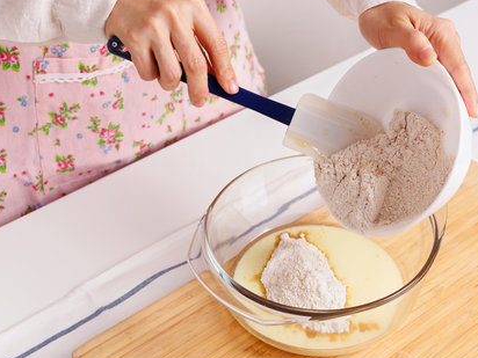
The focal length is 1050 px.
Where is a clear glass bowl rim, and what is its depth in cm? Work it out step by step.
Location: (317, 312)
Opposite edges: (203, 249), (421, 279)
Span in pixels = sqrt((421 - 203)**2 + (279 - 249)**2) = 220 px
Real span ~ 18.3 cm
Distance from the camera = focal length * real span / span in pixels = 1050 * 18.3 / 220 = 87.3 cm
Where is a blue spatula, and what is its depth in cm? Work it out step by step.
Location: (302, 122)
Opposite edges: (109, 48), (360, 138)
Span in pixels = sqrt((360 - 109)**2 + (138 - 48)**2) = 267 px
Real span ~ 23.7 cm
Distance from the camera = focal length * real span / span in pixels = 1050 * 23.7 / 267 = 93.2 cm
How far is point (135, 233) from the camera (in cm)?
105.8
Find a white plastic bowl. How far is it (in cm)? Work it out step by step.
Location: (418, 97)
Opposite edges: (376, 51), (457, 188)
Span in pixels = sqrt((457 - 376)**2 + (188 - 51)**2) = 159 px
Real span ~ 13.9 cm
Distance from the camera = focal length * real span / span in pixels = 1050 * 13.9 / 159 = 91.8 cm
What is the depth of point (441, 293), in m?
0.986
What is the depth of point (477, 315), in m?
0.964
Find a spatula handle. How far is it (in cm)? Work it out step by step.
Location: (216, 89)
Opposite edges: (107, 45), (290, 117)
Span in pixels = sqrt((290 - 107)**2 + (117 - 45)**2) = 197 px
Real span ~ 17.5 cm
Distance from the camera = focal length * real span / span in pixels = 1050 * 17.5 / 197 = 93.3 cm
